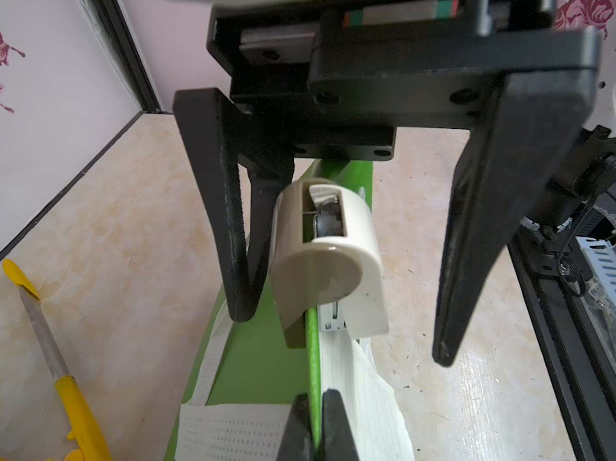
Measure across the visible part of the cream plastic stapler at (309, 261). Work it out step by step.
Actual size: about 3.3 cm
Edges: (269, 267), (379, 251)
Size in pixels = sqrt((379 - 269)^2 + (267 - 251)^2) = 111 px
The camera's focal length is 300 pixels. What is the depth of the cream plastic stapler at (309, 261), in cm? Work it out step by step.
Distance from the camera = focal length * actual size / size in pixels = 300 * 3.3 / 111 = 8.9 cm
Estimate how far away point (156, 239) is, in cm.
44.4
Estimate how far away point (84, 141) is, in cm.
60.8
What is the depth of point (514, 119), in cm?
7.4
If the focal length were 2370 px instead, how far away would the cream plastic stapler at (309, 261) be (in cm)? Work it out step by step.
Distance from the camera = focal length * actual size / size in pixels = 2370 * 3.3 / 111 = 70.5 cm
